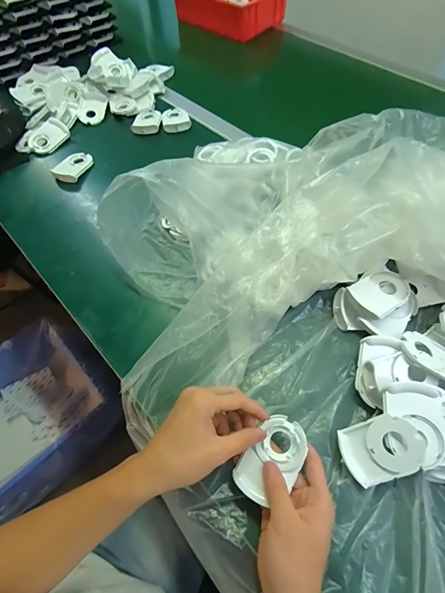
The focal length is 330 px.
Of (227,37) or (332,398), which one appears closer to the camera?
(332,398)

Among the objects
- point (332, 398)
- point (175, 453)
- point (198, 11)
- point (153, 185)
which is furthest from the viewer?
point (198, 11)

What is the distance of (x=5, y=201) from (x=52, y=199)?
97 mm

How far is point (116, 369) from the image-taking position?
43.9 centimetres

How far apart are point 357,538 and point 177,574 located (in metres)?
0.311

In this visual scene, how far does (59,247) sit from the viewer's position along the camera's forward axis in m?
0.555

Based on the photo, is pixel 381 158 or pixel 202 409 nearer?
pixel 202 409

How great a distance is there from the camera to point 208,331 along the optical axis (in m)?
0.408

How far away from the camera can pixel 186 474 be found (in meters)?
0.291

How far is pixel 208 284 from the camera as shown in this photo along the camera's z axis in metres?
0.425

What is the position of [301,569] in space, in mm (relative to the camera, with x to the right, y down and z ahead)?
(65, 225, 270)

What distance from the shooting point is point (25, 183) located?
2.138 feet

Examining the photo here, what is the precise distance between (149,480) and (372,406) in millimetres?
262

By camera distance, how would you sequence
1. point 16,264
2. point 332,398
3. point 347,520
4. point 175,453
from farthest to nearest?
point 16,264 > point 332,398 > point 347,520 > point 175,453

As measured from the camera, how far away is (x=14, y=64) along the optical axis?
85.5cm

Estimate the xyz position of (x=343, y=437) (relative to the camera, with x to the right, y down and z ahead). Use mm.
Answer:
(134, 157, 363)

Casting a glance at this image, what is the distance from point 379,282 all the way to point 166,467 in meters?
0.354

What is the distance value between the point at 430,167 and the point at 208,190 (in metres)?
0.323

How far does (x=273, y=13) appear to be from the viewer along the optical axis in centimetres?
92.3

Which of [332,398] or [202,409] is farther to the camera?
[332,398]

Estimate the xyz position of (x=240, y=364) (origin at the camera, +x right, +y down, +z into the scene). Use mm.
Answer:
(22, 84, 404)

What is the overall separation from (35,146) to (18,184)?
0.345 feet

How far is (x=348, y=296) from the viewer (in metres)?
0.440
